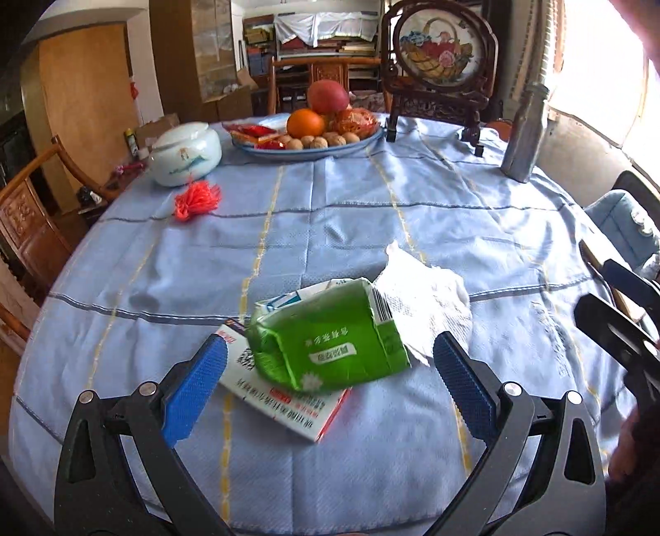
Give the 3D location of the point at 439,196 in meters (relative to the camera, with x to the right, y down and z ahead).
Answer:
(0.153, -0.094, 0.325)

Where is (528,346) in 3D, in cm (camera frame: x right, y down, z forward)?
(17.3, 7.2, 16.4)

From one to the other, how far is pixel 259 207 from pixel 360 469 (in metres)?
0.295

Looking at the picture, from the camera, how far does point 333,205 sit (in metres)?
0.304

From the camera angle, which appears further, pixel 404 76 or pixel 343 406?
pixel 404 76

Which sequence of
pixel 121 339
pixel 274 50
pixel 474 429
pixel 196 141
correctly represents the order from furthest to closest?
pixel 274 50
pixel 196 141
pixel 121 339
pixel 474 429

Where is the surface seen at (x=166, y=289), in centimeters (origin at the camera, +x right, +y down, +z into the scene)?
(-15.9, 2.4, 20.7)

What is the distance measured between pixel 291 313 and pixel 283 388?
0.177 ft

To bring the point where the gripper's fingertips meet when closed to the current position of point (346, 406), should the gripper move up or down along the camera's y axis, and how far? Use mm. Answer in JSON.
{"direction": "down", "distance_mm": 58}

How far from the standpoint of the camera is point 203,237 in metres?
0.265

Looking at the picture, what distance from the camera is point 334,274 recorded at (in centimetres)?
22.6

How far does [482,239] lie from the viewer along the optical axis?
256 millimetres

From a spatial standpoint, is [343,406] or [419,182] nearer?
[343,406]

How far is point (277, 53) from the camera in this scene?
11.552 ft

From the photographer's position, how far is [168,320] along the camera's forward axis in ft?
0.615

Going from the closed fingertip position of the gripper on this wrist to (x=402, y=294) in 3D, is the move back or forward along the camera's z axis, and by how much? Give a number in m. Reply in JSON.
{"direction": "forward", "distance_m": 0.043}

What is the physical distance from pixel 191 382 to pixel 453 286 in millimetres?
199

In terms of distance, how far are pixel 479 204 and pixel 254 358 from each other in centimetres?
34.7

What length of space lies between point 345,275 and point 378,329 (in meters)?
0.100

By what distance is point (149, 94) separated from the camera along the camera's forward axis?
1.462 metres

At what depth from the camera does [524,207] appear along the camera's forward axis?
31.9 centimetres

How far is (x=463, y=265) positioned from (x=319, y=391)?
183 millimetres

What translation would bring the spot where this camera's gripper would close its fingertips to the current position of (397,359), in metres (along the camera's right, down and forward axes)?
(0.036, 0.017, -0.003)

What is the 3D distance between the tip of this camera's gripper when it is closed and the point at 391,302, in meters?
0.055

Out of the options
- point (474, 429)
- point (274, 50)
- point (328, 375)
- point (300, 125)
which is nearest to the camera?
point (474, 429)

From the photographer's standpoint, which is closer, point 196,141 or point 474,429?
point 474,429

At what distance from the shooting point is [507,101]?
968 mm
